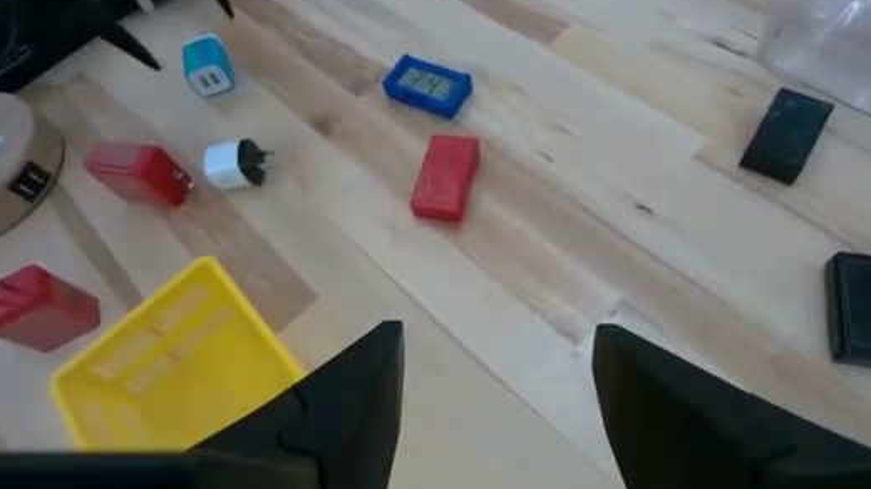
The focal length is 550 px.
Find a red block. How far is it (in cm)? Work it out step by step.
Location: (451, 163)
Endpoints: (420, 170), (469, 184)
Size in the image = √((469 - 420)² + (184 - 170)²) = 51 px
Actual size ≈ 3.6 cm
Distance = focal length × actual size / size in the image = 550 × 3.6 / 51 = 38.8 cm
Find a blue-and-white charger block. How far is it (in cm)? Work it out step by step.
Location: (208, 66)
Endpoints: (197, 38), (217, 93)
Size in the image = √((217 - 197)² + (93 - 38)²) = 59 px
Actual size ≈ 4.8 cm
Distance = focal length × actual size / size in the image = 550 × 4.8 / 59 = 44.7 cm
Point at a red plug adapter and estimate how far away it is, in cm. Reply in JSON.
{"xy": [138, 171], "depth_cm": 39.0}
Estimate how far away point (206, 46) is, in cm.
46.0
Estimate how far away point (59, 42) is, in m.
0.529
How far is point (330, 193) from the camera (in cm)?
40.7
